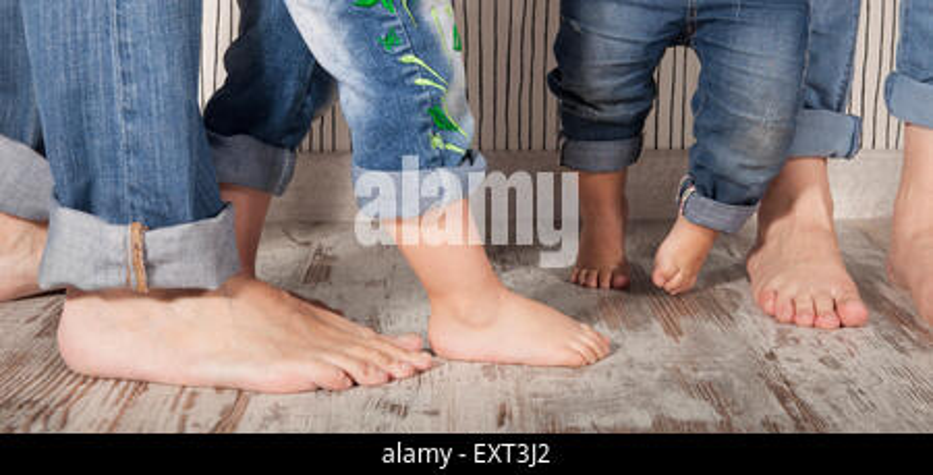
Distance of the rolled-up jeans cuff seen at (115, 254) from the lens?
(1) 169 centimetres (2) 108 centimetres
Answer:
(2) 108 centimetres
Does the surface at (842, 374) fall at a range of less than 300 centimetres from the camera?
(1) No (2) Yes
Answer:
(2) Yes
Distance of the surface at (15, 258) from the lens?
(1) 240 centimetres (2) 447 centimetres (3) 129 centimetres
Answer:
(3) 129 centimetres
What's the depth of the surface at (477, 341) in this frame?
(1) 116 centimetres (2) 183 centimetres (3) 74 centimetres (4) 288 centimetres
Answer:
(1) 116 centimetres
